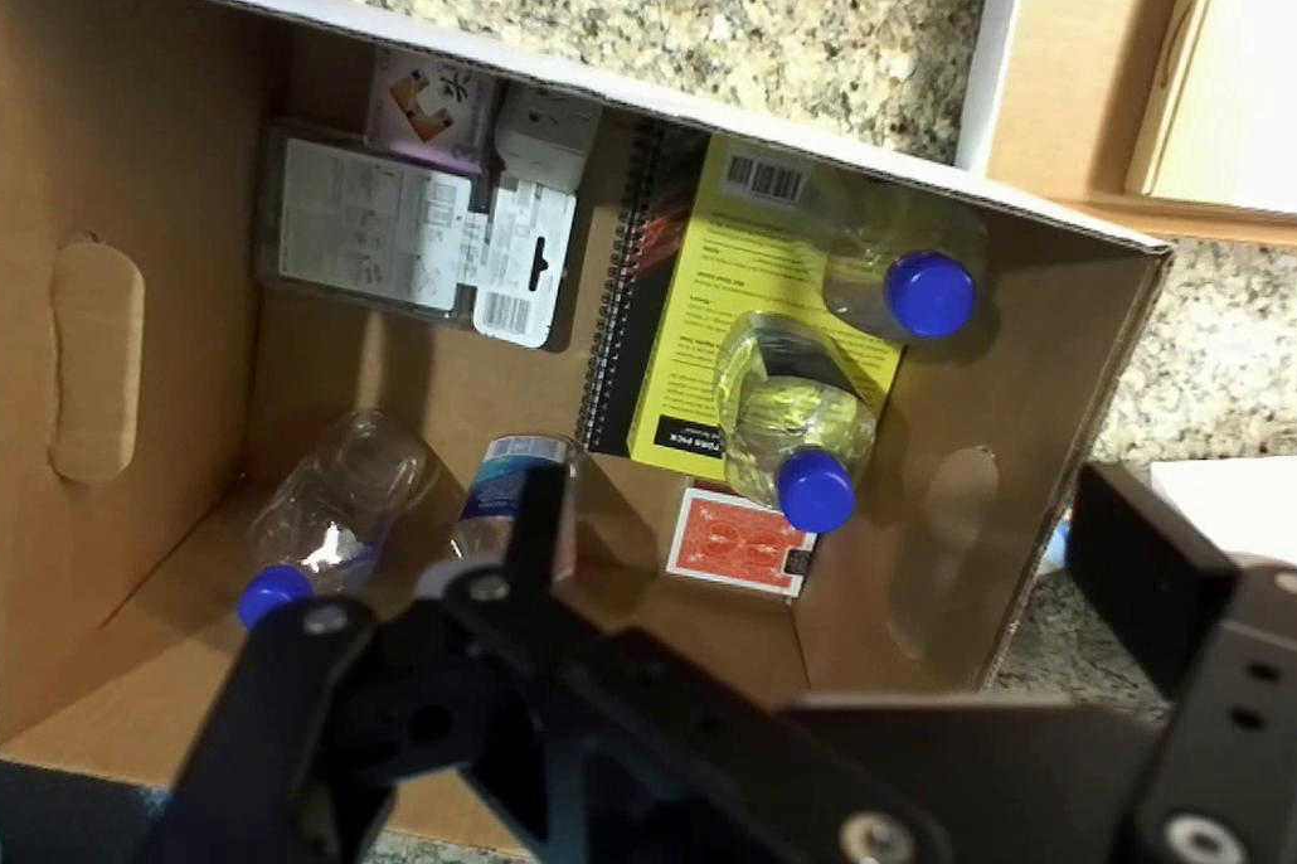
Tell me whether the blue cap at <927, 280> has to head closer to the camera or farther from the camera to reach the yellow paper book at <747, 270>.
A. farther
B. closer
A

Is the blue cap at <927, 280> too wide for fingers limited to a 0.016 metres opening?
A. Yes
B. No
A

